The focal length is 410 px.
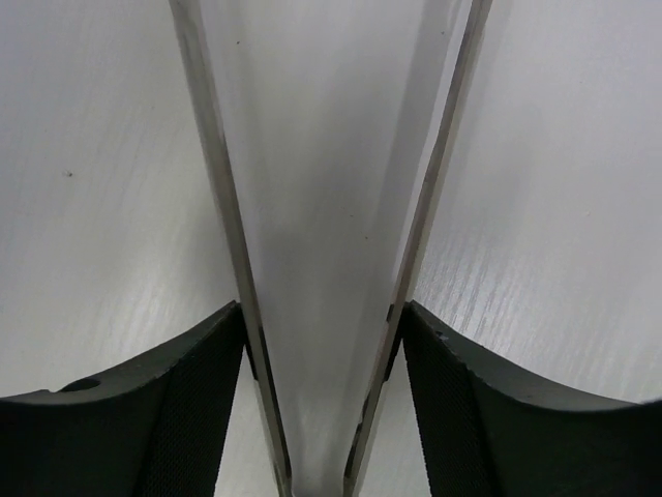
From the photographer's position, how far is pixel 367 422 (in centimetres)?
15.4

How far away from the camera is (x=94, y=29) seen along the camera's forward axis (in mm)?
139

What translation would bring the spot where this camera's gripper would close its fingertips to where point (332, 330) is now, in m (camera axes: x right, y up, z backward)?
(0.004, -0.009, -0.001)

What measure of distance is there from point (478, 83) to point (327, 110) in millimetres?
53

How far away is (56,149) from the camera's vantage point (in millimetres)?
144

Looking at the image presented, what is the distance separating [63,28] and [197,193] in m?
0.073

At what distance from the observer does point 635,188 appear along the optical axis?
144 mm

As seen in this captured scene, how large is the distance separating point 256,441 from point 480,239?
11.4 cm

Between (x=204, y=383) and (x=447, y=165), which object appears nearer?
(x=204, y=383)

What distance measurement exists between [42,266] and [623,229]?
21.3 cm

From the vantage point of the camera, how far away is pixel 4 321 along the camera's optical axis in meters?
0.151

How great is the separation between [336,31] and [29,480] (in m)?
0.143

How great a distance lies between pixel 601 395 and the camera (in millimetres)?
152

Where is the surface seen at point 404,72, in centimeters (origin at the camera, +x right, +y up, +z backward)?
(2.6, 6.2, -14.0)

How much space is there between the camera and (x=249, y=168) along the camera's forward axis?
144mm

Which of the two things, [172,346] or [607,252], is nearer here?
[172,346]

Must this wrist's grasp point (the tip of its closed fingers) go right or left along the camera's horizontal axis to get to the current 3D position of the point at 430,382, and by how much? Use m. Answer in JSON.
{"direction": "right", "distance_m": 0.031}

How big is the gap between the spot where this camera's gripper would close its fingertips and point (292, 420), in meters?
0.046

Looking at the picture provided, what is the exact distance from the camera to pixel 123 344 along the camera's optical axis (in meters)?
0.151

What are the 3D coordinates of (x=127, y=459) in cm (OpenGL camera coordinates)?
(-3.2, -3.3, -6.4)

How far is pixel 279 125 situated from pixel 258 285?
5.7 cm

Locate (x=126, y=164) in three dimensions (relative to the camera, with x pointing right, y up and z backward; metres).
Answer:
(-0.073, 0.031, -0.144)

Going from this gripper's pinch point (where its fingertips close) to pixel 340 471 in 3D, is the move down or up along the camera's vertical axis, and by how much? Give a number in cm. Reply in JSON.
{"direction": "down", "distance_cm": 6.5}

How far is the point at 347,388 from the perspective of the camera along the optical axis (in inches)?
6.01
